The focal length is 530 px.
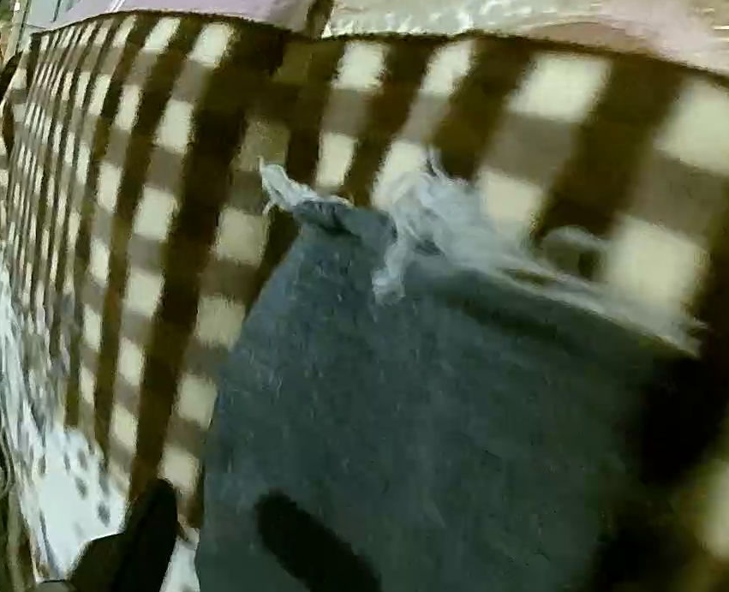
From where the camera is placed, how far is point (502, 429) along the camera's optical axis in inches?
3.79

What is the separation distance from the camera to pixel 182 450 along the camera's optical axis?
6.80 inches

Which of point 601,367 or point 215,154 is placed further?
point 215,154

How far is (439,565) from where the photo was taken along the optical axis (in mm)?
98

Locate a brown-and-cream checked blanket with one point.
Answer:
(553, 134)

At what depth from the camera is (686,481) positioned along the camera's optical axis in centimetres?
7.1

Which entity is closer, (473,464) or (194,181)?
(473,464)

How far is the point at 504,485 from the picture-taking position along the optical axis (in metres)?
0.094

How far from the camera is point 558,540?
3.35 inches

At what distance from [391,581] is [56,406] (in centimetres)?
25.4

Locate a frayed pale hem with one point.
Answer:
(433, 236)

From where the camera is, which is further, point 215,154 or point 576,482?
point 215,154

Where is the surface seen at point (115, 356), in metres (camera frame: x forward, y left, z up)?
(0.204, 0.105, -0.024)

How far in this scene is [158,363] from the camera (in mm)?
180

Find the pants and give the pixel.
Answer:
[426,459]

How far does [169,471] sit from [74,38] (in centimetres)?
27.7

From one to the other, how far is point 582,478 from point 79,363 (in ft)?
0.775

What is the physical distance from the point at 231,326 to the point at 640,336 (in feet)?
0.384

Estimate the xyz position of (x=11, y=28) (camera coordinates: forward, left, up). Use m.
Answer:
(1.216, 1.047, 0.883)

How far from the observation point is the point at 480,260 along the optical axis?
10.1 centimetres
